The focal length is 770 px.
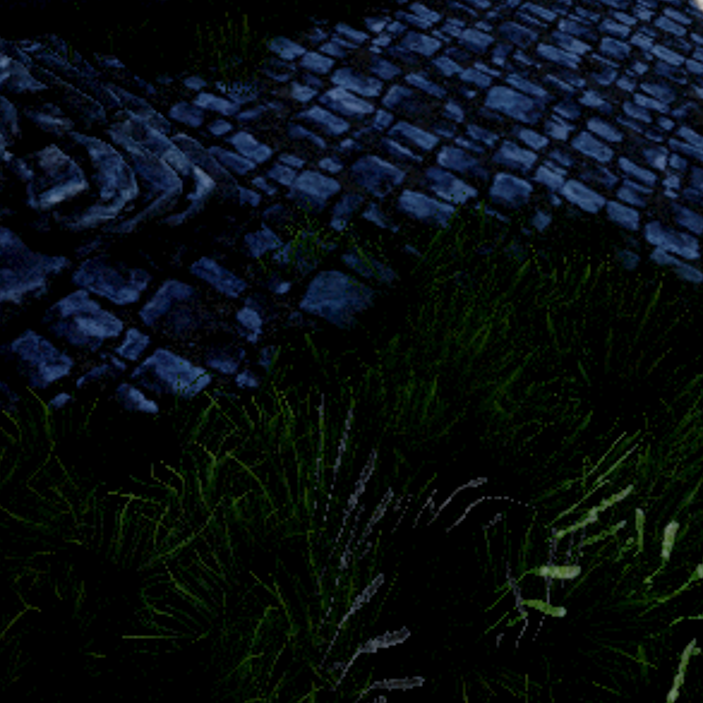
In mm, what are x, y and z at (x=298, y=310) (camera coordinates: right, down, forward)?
(-303, -278, 4579)

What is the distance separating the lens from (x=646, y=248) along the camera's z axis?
5.43 meters

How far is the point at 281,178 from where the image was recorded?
5233mm

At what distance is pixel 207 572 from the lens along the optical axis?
3.46m

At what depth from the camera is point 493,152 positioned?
5801 mm

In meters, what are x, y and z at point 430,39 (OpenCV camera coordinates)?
(0.73, -2.89, 6.66)

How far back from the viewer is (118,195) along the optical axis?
3.95 m

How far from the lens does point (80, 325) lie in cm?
429

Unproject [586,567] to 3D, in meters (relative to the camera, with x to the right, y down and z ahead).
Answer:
(1.17, 1.02, 3.95)

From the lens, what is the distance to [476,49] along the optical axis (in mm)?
6686

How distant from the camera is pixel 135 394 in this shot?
4.10 metres

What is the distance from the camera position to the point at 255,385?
167 inches
